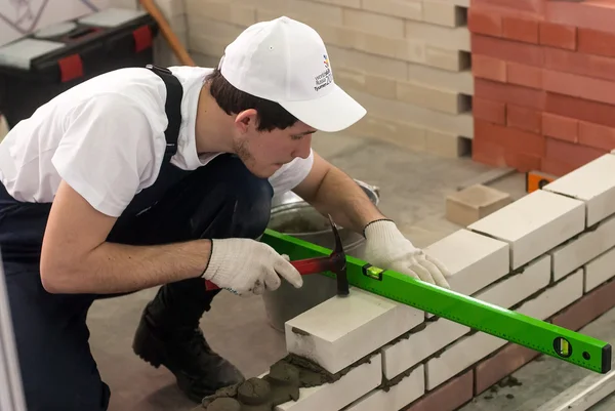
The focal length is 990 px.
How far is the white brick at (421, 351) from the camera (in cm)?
251.6
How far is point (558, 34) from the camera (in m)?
3.752
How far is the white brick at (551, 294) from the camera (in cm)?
286.1
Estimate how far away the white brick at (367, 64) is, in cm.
454.7
